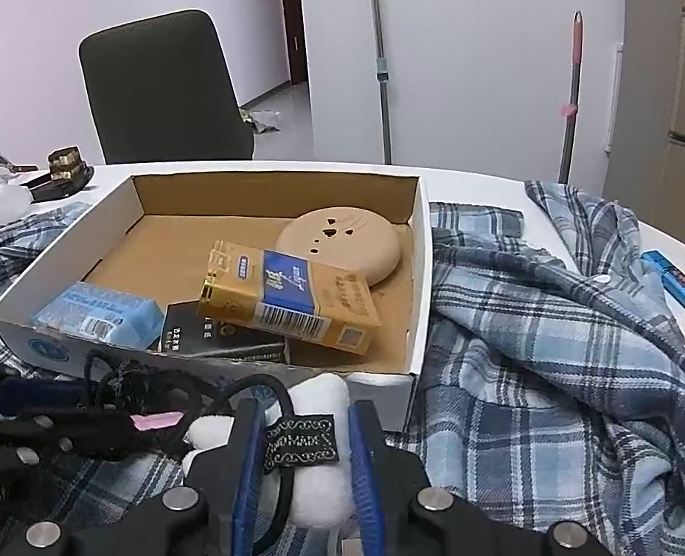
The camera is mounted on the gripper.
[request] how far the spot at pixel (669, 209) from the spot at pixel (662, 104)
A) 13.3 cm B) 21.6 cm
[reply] B) 21.6 cm
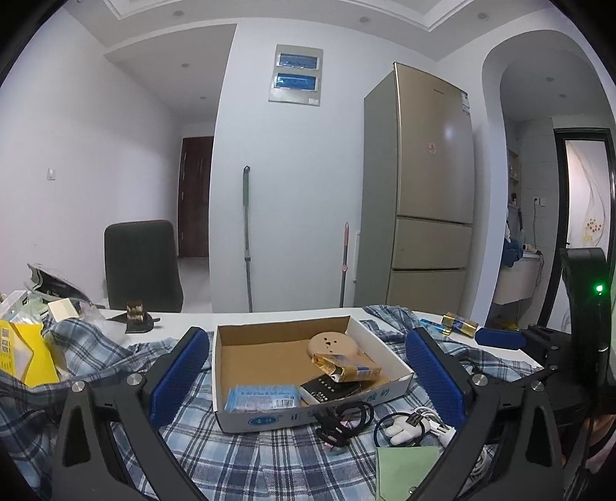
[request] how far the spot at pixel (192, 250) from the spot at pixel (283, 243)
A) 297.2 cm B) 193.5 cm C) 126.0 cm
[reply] A) 297.2 cm
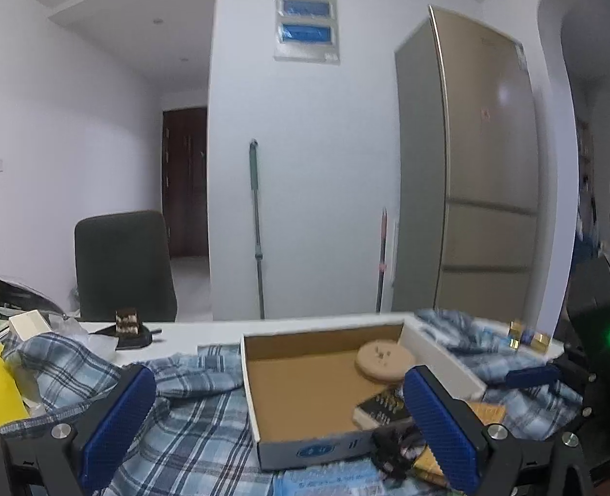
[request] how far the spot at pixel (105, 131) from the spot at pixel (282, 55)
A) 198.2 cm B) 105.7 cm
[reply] A) 198.2 cm
